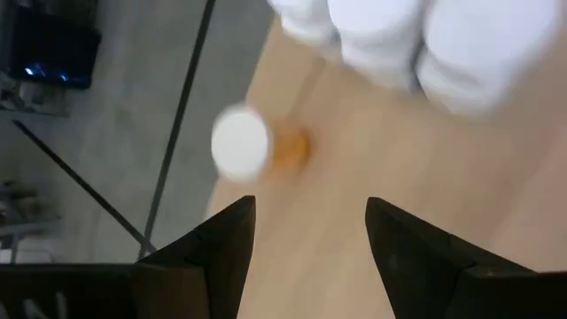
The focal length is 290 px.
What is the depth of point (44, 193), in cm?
255.7
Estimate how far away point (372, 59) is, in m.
0.131
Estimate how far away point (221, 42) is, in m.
1.473
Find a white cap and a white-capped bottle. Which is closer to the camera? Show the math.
White cap: at (241, 138), depth ≈ 17.3 cm
White-capped bottle: at (376, 23), depth ≈ 11.7 cm
Depths: 11.7 < 17.3
Closer: white-capped bottle
